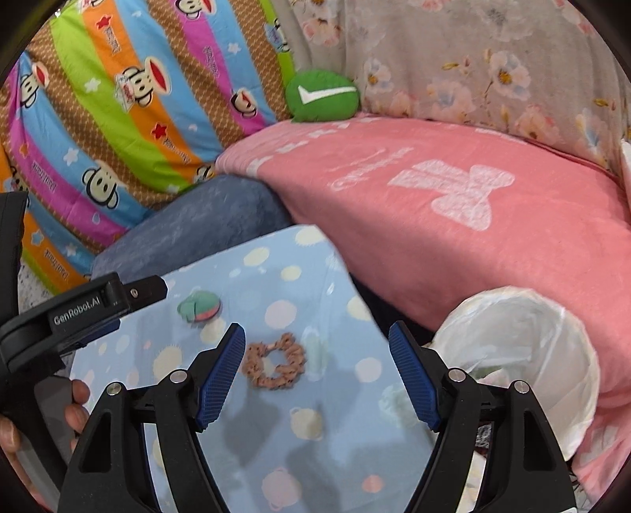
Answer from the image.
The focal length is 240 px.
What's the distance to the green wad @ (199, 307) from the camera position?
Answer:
32.3 centimeters.
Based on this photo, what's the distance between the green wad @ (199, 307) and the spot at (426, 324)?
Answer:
41.1 centimeters.
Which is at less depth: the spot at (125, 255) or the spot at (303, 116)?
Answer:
The spot at (125, 255).
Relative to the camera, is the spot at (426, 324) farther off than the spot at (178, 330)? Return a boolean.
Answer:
True
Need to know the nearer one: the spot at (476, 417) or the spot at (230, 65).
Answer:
The spot at (476, 417).
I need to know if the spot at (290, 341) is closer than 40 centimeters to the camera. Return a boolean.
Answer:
True
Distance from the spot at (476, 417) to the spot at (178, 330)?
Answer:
40.2 centimeters.
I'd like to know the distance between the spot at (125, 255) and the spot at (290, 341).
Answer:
68.3 centimeters.
